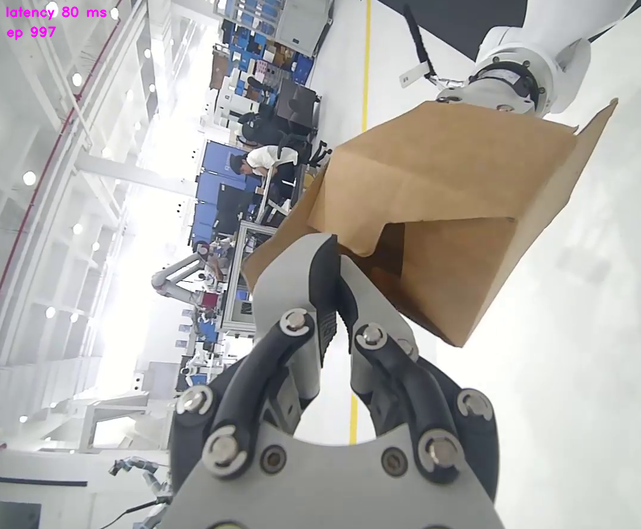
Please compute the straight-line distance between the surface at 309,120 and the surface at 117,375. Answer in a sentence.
The surface at 309,120 and the surface at 117,375 sit about 7.9 metres from each other.
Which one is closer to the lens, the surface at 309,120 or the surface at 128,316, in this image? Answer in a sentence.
Of the surface at 309,120 and the surface at 128,316, the lower depth value goes to the surface at 309,120.
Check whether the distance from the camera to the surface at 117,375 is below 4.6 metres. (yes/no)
No.
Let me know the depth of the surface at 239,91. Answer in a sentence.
Measured from the camera, the surface at 239,91 is 4.5 metres away.
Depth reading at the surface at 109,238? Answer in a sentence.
The camera is separated from the surface at 109,238 by 7.8 metres.
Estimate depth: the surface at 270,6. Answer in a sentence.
Seen from the camera, the surface at 270,6 lies at a depth of 5.1 metres.
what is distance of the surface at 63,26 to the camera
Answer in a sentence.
The camera sees the surface at 63,26 at a depth of 5.8 metres.
